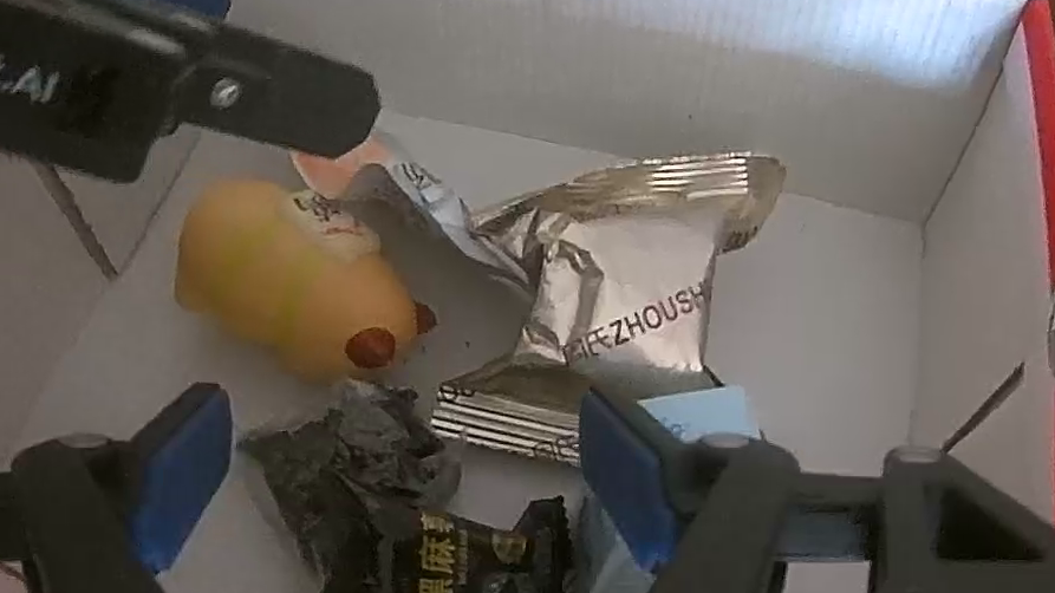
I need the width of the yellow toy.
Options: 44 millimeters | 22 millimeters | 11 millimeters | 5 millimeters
44 millimeters
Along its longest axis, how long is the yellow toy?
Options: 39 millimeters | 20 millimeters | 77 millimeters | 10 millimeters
77 millimeters
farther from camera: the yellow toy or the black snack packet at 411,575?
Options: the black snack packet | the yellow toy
the yellow toy
